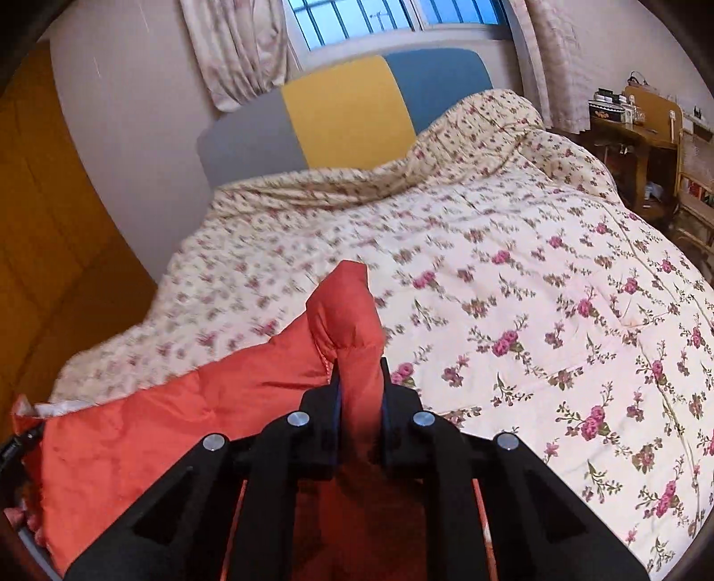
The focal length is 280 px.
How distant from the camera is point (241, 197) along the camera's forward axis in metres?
0.849

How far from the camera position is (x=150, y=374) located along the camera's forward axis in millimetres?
326

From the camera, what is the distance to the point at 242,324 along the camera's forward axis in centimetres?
34.5

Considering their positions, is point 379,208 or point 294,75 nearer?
point 379,208

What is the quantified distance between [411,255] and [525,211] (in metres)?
0.199

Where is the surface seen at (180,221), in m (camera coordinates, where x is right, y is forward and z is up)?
(-0.960, 1.243, 0.419)

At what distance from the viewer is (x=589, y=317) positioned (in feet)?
0.636

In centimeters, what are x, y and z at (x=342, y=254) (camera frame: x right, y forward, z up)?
(-1.7, 38.3, 6.2)

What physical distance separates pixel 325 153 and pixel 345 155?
0.065 metres

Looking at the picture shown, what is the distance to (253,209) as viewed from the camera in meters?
0.869

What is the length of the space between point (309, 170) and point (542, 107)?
1.037 m

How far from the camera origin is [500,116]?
26.77 inches

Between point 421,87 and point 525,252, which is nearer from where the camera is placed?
point 525,252

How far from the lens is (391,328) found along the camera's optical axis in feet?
0.889

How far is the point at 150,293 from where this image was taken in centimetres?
142.2

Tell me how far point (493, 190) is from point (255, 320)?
533 mm

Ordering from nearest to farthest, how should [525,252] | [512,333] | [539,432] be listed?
[539,432] → [512,333] → [525,252]

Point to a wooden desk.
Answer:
(643, 143)
